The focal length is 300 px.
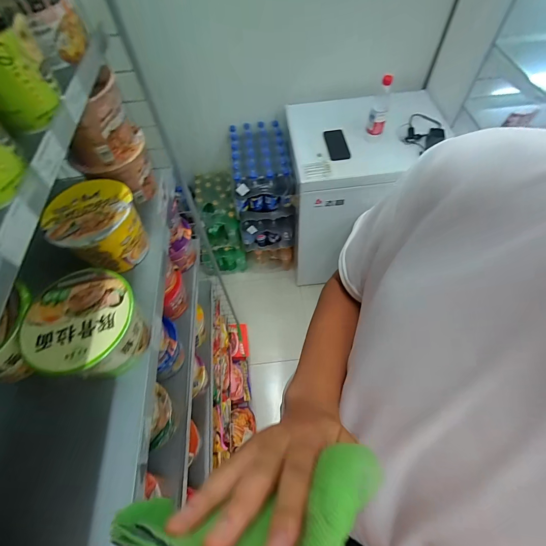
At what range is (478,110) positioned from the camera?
1145mm

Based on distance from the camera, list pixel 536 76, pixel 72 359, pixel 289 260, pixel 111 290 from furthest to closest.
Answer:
pixel 289 260 → pixel 536 76 → pixel 111 290 → pixel 72 359

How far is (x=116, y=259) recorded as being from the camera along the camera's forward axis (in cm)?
48.9

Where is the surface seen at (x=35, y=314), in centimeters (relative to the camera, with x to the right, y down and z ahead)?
(-30.7, 5.3, 38.3)

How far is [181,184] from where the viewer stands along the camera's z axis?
69.9cm

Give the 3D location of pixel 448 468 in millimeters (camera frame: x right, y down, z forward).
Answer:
(118, 132, 200)

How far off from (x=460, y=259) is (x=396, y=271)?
2.19 inches

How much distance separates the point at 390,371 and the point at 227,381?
101.1cm

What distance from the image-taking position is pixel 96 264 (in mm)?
496

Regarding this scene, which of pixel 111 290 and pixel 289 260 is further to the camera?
pixel 289 260

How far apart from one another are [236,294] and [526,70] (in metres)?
1.631

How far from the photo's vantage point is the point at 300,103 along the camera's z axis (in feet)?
4.377

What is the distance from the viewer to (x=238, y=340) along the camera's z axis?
146.3 cm

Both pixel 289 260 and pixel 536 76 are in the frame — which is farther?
pixel 289 260

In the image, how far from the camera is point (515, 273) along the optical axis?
17.8 cm

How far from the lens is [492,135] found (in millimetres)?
222

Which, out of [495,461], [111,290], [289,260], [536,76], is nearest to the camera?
[495,461]

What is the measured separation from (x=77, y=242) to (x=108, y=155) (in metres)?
0.170

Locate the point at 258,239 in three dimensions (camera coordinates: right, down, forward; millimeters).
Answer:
(-76, -177, 1555)

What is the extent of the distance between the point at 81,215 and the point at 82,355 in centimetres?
22.1

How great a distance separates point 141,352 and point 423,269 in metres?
0.383

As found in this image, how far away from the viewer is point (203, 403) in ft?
2.845

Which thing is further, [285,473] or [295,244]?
[295,244]
